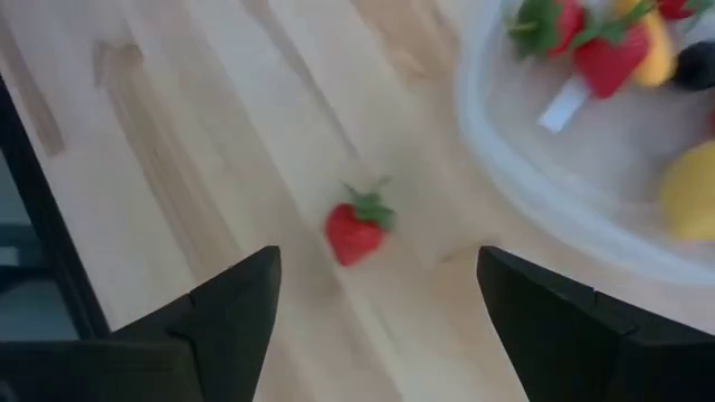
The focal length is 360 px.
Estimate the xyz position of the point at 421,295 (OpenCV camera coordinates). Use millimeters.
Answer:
(37, 54, 205)

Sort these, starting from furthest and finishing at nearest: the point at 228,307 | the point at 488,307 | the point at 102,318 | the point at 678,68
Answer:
the point at 102,318 > the point at 678,68 > the point at 488,307 > the point at 228,307

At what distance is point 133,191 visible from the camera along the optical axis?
23.2 centimetres

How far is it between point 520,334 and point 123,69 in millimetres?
276

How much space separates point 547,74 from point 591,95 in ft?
0.085

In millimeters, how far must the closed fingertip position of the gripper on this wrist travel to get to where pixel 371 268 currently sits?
102

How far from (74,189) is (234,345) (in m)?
0.234

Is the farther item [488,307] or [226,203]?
[226,203]

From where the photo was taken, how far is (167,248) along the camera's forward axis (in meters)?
0.226

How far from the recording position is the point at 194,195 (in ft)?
0.743

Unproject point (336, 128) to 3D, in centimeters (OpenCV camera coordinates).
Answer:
(-1.2, -4.2, 21.9)

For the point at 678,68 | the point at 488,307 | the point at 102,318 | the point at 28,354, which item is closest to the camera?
the point at 28,354

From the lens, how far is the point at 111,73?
0.243 meters

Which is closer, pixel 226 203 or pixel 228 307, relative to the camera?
pixel 228 307

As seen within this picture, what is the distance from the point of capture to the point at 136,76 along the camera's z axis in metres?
0.240

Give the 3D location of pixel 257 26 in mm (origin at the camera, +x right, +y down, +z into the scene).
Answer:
(-63, -111, 232)

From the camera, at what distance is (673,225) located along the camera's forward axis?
173 mm

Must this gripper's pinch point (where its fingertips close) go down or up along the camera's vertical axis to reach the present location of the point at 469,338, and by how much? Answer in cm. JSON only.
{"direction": "down", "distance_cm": 5.9}

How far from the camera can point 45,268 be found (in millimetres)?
232

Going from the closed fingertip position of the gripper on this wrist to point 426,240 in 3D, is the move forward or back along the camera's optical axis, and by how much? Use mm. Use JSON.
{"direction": "forward", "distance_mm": 97}

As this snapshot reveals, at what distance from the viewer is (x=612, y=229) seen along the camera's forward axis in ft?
0.616

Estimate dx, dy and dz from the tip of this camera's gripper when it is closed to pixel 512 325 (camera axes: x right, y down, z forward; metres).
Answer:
(0.028, 0.013, -0.019)

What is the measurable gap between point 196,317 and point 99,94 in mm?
247

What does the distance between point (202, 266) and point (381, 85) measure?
0.505 feet

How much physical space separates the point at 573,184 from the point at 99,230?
11.28 inches

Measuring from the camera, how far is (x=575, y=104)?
19.9cm

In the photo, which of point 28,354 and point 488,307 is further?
point 488,307
